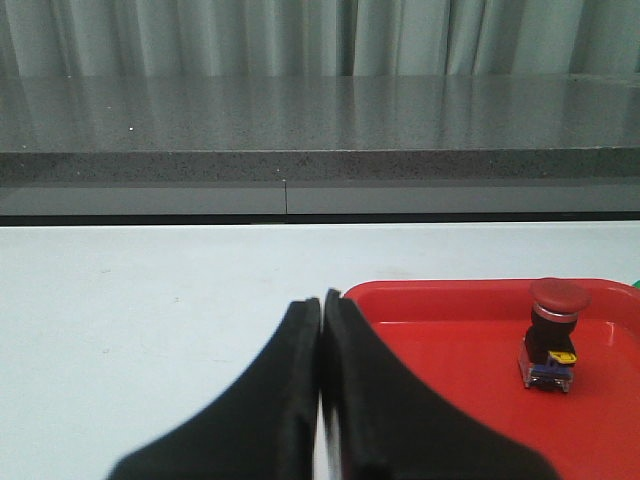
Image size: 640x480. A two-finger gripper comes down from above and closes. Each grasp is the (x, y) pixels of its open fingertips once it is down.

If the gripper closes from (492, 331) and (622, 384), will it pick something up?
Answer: No

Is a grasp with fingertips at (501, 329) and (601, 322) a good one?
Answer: Yes

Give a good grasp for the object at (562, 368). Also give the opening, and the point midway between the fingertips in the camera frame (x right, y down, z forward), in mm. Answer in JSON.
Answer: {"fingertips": [[506, 315], [600, 340]], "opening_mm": 61, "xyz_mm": [164, 78, 350]}

